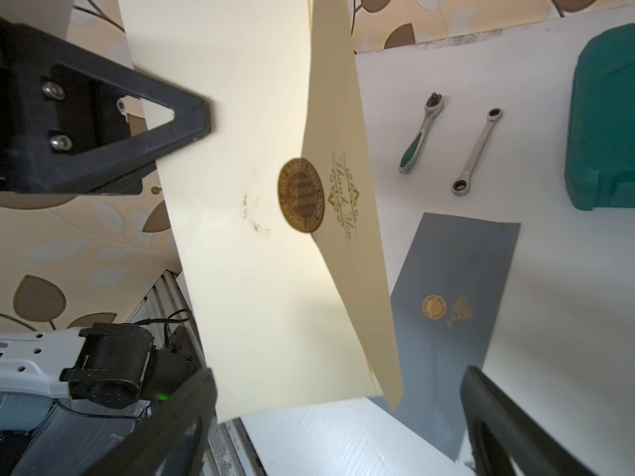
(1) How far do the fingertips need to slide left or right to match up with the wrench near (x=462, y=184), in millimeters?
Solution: Something like 161 millimeters to the right.
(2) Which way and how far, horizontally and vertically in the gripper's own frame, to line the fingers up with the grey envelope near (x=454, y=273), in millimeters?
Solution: Aligning the claw with the grey envelope near (x=454, y=273) in the gripper frame takes 131 millimeters to the right and 82 millimeters down.
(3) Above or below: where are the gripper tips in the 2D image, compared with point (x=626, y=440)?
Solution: In the 2D image, the gripper tips are above point (x=626, y=440).
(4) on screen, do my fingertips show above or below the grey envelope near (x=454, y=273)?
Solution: In the image, the fingertips are below the grey envelope near (x=454, y=273).
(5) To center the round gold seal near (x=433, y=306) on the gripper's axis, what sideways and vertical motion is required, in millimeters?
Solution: You'd move 106 millimeters to the right and 109 millimeters down.
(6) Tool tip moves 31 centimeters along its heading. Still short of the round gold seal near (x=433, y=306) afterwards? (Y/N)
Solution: N
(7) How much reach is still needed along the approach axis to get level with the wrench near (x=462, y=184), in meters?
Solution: About 0.274 meters along the axis.
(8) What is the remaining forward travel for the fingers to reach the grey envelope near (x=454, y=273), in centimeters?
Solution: Looks like 18.6 centimeters.
